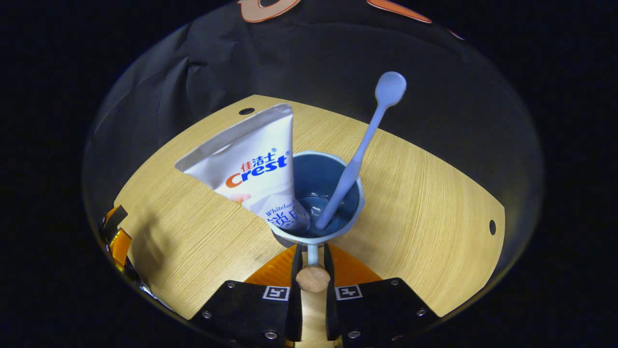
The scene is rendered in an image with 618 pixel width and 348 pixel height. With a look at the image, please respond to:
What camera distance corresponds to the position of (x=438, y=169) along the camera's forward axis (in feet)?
1.061

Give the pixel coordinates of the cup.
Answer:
(316, 193)

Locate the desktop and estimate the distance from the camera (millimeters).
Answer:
[425, 193], 277 millimeters

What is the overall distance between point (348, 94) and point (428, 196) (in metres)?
0.360

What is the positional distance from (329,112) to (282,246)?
0.459 meters

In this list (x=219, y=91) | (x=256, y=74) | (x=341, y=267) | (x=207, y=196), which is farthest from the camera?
(x=219, y=91)

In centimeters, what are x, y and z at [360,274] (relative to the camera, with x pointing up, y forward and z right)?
(-7.0, 7.8, 3.2)

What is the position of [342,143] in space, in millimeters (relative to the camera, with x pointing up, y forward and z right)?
(101, 379, 79)

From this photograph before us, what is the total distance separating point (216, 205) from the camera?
0.253 meters

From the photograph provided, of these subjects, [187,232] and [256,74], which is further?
[256,74]

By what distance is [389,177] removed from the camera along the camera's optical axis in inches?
12.09

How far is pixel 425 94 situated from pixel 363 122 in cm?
23.3

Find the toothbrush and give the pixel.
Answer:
[359,154]

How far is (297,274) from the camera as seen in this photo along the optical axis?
84mm

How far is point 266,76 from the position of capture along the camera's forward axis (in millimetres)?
447

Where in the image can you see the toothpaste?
(251, 164)

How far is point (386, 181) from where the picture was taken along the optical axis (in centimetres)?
29.8

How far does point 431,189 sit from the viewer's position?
11.13 inches

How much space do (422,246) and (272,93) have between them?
71.4cm

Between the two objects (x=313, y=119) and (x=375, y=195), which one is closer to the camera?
(x=375, y=195)

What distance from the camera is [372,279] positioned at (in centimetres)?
7.0
